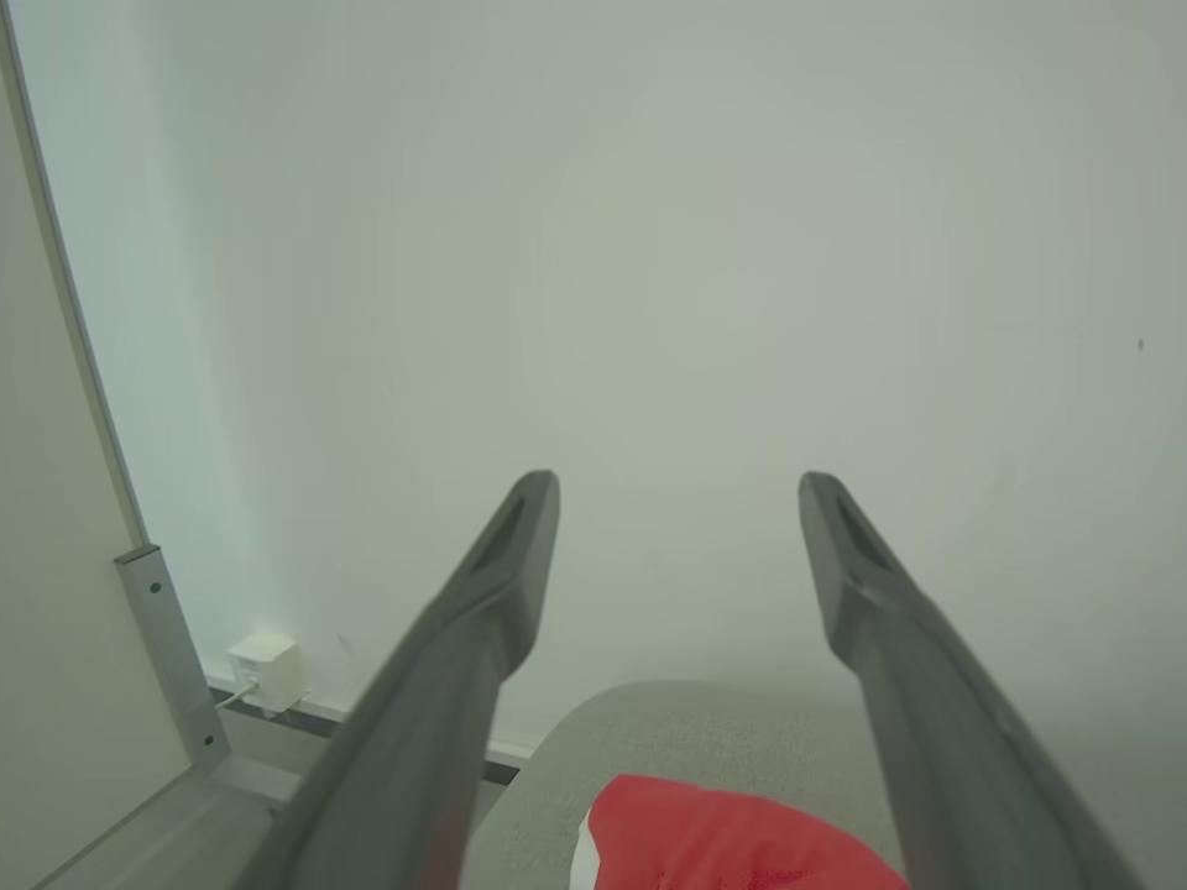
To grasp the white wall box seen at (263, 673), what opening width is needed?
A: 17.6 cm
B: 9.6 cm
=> B
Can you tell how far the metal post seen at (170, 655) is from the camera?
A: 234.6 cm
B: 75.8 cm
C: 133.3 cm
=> B
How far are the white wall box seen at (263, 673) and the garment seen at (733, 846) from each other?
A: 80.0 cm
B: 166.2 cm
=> A
